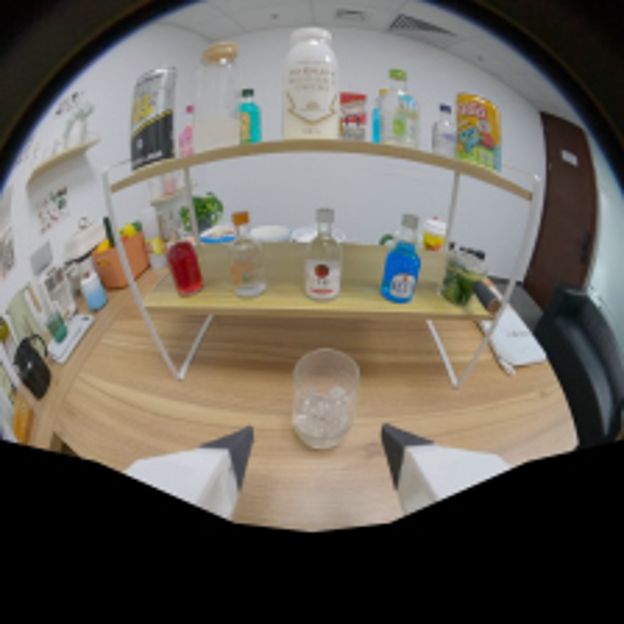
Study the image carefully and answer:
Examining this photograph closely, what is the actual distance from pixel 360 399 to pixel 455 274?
0.222m

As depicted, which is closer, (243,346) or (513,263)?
(243,346)

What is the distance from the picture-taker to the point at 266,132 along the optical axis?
1.508 metres

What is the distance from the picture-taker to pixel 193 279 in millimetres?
275

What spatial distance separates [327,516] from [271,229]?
0.696m

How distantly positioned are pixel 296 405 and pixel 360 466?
0.132 metres

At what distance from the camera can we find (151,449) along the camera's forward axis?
10.05 inches

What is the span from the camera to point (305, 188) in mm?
1810

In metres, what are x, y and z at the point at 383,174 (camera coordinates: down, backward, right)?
(-1.138, -1.687, 0.576)

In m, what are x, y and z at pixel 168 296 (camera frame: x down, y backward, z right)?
(-0.023, -0.283, -0.191)

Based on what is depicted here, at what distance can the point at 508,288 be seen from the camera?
0.732 ft

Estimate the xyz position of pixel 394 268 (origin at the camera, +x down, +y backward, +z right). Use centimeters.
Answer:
(-4.8, -24.7, 8.7)

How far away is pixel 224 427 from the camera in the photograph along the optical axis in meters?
0.305

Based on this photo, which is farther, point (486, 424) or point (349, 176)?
point (349, 176)

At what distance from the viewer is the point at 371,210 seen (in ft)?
6.221

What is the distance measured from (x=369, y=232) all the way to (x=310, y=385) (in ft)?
6.489

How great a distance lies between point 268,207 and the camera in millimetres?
1921

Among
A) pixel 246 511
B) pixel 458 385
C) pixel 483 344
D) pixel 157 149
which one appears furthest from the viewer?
pixel 458 385

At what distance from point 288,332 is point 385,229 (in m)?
1.848

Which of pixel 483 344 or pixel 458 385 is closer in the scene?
pixel 483 344

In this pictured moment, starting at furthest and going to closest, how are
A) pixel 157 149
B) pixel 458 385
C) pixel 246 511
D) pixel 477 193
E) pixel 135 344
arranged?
pixel 477 193 > pixel 135 344 > pixel 458 385 > pixel 246 511 > pixel 157 149

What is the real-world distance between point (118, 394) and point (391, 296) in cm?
48.2

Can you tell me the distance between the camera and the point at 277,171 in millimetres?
1725
